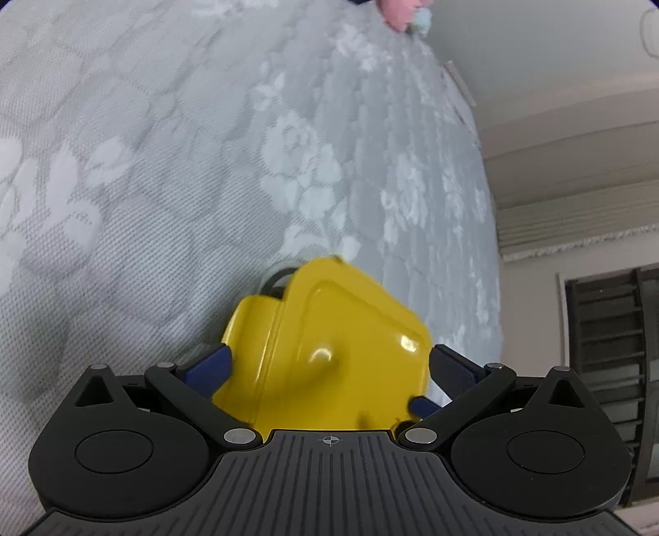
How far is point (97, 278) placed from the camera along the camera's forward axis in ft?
0.464

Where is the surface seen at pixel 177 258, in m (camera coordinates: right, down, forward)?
(-0.099, -0.009, 0.184)

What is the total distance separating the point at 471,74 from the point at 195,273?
1.318 meters

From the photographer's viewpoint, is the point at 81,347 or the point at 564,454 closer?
the point at 564,454

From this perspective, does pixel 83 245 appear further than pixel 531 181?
No

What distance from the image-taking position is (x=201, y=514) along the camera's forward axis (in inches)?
1.42

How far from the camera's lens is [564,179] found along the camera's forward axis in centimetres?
130.0

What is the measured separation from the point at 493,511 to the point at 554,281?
6.086 ft

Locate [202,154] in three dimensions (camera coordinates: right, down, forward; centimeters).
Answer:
(-9.5, -8.8, 20.5)

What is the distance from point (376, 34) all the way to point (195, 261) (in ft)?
2.078

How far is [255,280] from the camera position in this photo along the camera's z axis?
23.0 cm

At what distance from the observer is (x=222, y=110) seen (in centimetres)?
22.1

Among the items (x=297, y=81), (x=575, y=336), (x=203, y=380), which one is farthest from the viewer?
(x=575, y=336)

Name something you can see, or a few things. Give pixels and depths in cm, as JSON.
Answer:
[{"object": "pink plush toy", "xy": [397, 15], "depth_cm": 57.0}]

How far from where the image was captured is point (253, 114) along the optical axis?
0.247 metres

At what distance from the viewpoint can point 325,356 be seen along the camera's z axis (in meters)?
0.169

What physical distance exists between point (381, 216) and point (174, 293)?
0.275m

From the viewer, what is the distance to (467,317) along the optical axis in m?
0.583
